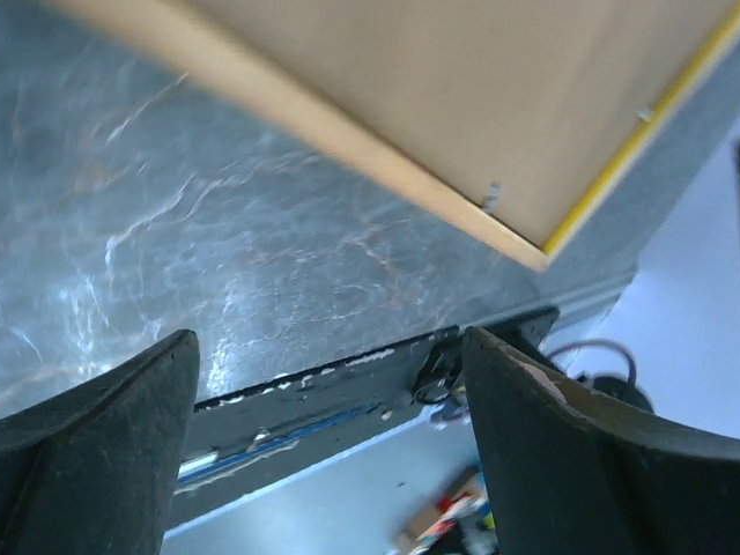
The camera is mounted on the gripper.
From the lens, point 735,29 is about 363 millimetres away.
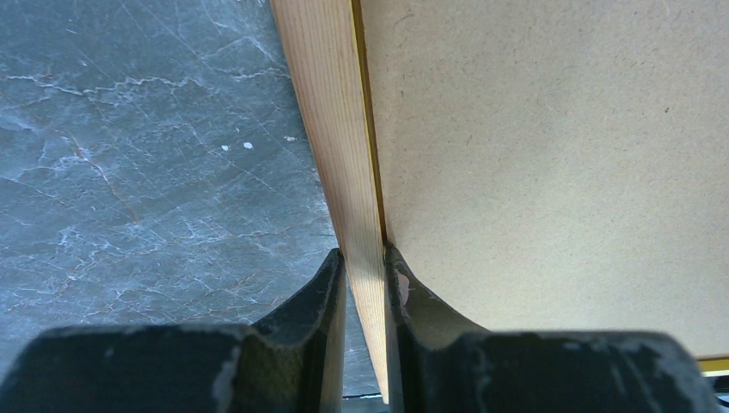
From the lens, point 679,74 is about 104 millimetres away.
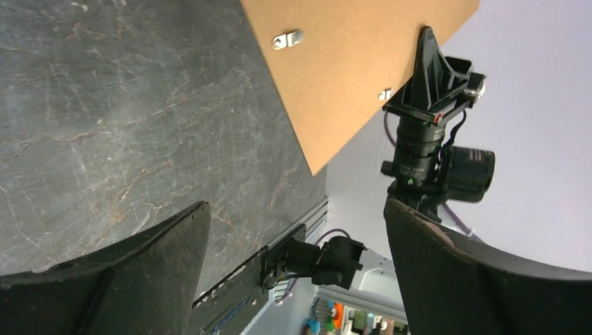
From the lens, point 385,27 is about 248 millimetres away.
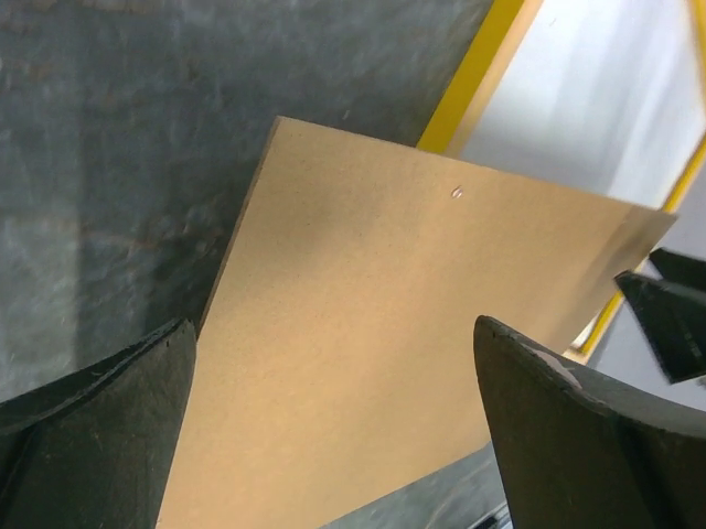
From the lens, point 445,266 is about 217 millimetres away.
